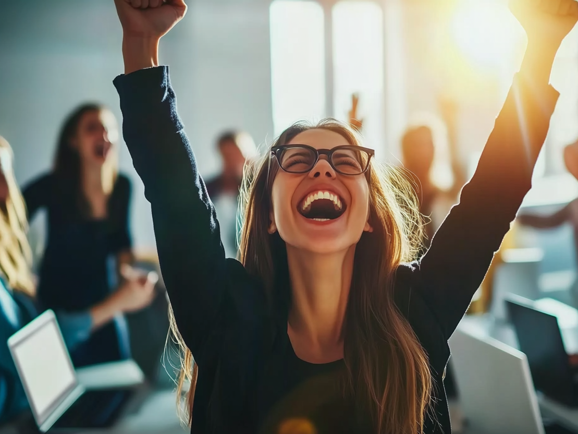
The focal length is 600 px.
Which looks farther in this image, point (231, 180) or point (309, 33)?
point (309, 33)

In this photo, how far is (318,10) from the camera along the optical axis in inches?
217

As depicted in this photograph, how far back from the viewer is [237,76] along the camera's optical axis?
17.5 ft

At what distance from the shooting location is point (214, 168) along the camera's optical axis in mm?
5443

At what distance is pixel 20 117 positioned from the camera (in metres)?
4.72

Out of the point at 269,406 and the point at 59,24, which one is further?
the point at 59,24

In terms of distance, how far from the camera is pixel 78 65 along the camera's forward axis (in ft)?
16.2

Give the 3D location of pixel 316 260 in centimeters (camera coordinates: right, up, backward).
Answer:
(5, -8, -103)

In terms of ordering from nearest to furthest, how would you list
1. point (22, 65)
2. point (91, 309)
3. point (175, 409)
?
point (175, 409) < point (91, 309) < point (22, 65)

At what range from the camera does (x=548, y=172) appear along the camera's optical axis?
613 centimetres

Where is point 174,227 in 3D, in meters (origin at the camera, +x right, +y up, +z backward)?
(-0.18, -0.02, -0.94)

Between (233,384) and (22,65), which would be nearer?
(233,384)

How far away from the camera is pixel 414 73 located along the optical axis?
18.3ft

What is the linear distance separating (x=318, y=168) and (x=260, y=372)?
1.16 feet

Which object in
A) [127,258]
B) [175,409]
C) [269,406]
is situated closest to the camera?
[269,406]

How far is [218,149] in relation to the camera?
440cm

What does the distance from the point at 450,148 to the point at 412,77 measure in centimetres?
152

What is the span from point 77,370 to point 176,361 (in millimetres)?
346

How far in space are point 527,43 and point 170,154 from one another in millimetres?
630

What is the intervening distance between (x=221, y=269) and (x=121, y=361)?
4.83 ft

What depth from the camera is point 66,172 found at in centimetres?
282

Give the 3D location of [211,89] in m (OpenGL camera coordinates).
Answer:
(-0.68, 1.11, -5.29)

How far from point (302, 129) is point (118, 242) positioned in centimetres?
186
